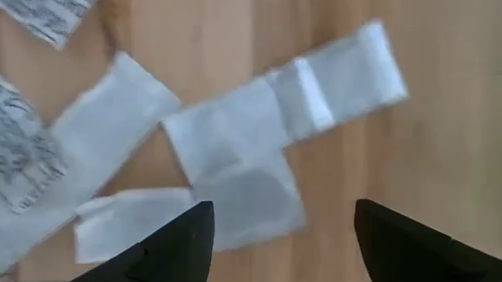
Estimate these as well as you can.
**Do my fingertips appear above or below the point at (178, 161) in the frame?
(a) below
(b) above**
(a) below

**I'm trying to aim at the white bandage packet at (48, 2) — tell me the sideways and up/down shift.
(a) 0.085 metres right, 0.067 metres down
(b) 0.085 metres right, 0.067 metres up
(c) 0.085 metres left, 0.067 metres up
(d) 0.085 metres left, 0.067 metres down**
(c) 0.085 metres left, 0.067 metres up

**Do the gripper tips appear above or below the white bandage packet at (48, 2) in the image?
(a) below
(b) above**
(a) below

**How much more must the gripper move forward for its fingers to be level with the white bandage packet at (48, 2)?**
0.029 metres

